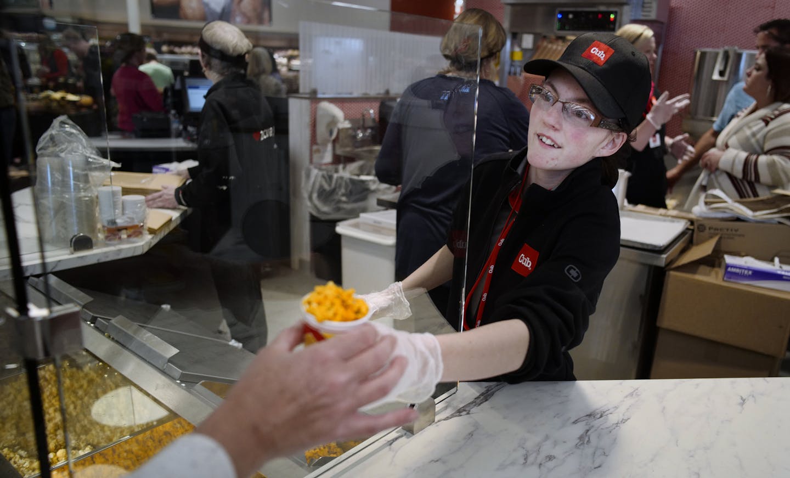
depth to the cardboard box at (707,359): 1.960 metres.
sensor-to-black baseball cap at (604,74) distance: 1.048 metres.
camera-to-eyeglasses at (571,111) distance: 1.077 metres.
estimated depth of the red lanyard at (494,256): 1.158 metres.
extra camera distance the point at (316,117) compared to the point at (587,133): 0.656 metres.
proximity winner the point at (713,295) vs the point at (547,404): The point at (547,404).
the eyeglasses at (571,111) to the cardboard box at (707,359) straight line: 1.157 metres.
